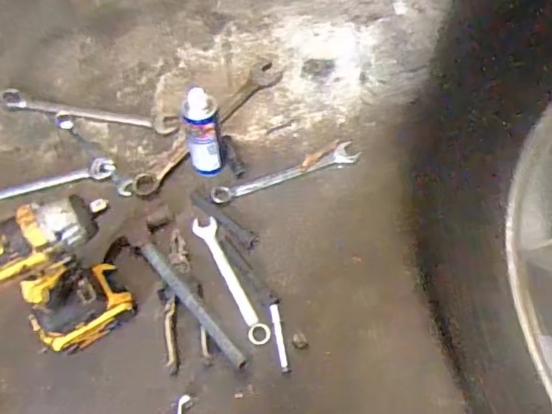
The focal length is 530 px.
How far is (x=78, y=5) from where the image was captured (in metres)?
1.071

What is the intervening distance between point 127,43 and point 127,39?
0.036ft

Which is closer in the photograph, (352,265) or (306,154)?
(352,265)

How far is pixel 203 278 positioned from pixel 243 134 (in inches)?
10.83

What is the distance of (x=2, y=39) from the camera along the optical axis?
1.036 metres

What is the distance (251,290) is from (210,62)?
0.482m

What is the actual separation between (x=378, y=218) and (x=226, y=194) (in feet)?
0.782

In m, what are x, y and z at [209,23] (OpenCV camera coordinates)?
(-0.133, -0.366, 1.064)

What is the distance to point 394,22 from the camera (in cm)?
107.6

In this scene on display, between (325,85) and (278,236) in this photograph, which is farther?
(325,85)

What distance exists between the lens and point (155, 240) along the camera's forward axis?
771 mm

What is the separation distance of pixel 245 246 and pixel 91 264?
0.213 metres

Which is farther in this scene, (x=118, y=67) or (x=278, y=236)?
(x=118, y=67)

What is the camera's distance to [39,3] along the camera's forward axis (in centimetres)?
107.4

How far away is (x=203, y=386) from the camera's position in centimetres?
66.9

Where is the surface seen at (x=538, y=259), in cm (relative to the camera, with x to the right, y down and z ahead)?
(25.6, 5.1, 50.9)

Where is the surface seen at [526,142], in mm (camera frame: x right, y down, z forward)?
(224, -57, 468)

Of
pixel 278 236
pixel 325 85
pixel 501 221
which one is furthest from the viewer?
pixel 325 85

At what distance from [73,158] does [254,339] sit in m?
0.436

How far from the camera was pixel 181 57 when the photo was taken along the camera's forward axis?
1.016 m

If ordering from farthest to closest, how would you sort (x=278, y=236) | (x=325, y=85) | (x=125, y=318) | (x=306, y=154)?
1. (x=325, y=85)
2. (x=306, y=154)
3. (x=278, y=236)
4. (x=125, y=318)

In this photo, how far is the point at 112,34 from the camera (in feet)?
3.409

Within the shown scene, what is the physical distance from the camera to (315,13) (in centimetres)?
111.8
